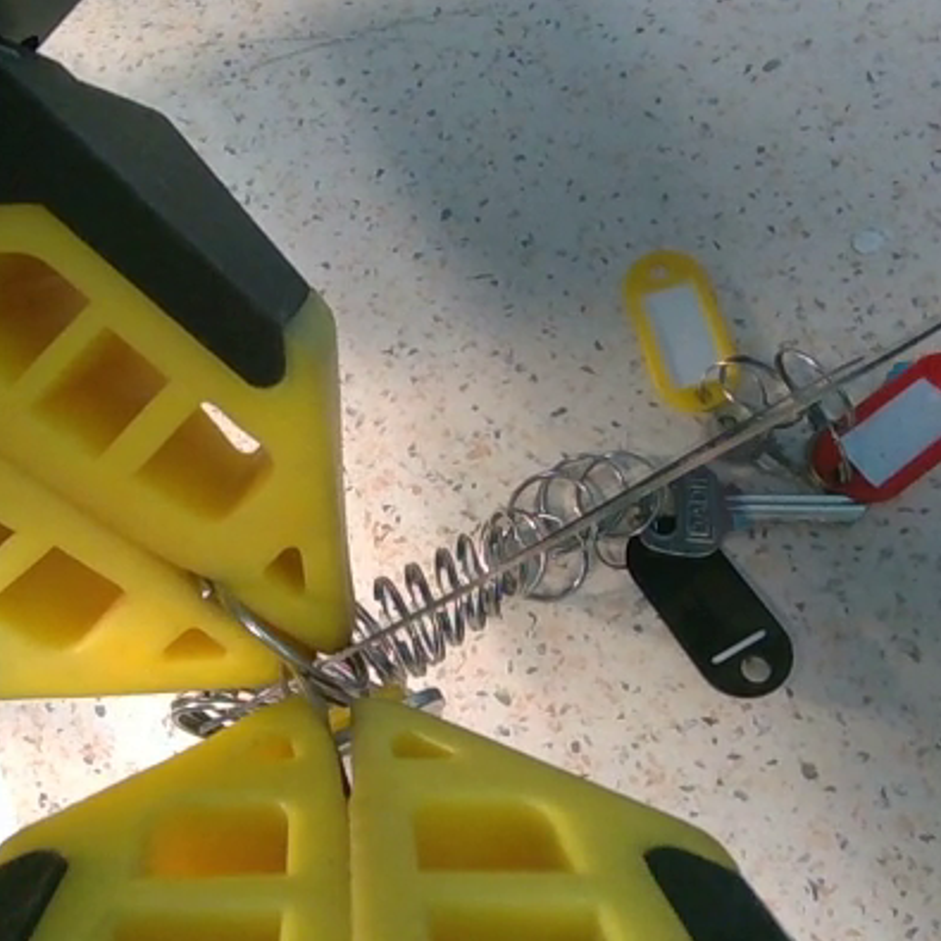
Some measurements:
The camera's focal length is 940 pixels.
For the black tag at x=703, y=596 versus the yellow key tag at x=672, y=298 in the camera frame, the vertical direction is down.
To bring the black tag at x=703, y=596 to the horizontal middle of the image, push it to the left.
